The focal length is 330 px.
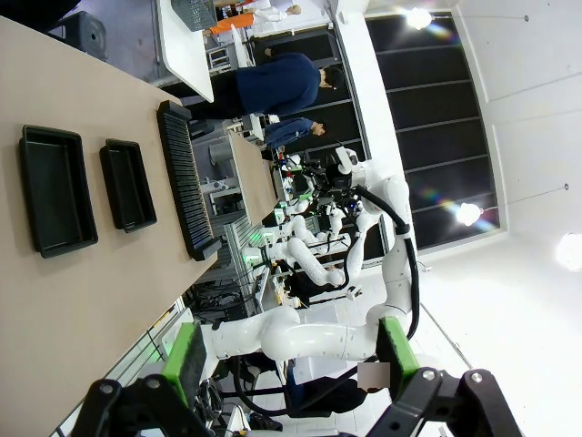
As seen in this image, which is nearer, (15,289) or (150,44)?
(15,289)

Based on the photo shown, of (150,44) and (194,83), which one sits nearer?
(194,83)

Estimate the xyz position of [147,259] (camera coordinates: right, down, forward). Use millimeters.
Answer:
(-324, 83, 692)

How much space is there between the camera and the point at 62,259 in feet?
1.373

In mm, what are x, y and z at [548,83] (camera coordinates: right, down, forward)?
(3819, -2071, 3453)

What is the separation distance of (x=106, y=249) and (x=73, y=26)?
1275mm

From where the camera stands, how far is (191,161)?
1.036 metres

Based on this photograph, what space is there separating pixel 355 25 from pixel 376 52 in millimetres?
633

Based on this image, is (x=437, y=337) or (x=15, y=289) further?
(x=437, y=337)

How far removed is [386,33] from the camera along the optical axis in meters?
5.242

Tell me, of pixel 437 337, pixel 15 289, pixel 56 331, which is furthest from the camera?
pixel 437 337

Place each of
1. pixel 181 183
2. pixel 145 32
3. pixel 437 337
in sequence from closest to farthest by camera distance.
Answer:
pixel 181 183, pixel 145 32, pixel 437 337

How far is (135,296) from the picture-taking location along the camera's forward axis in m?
0.606

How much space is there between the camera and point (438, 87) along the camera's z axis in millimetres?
5376

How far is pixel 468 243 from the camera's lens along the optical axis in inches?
225.21

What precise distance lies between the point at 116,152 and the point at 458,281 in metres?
5.194

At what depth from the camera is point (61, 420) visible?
1.020ft

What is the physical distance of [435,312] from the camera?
4193mm

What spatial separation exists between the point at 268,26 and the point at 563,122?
16.906 feet

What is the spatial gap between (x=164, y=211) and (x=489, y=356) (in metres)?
3.673

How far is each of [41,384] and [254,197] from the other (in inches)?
77.82

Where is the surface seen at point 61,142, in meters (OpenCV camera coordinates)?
(-0.379, -0.133, 0.438)

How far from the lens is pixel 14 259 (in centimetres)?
31.8
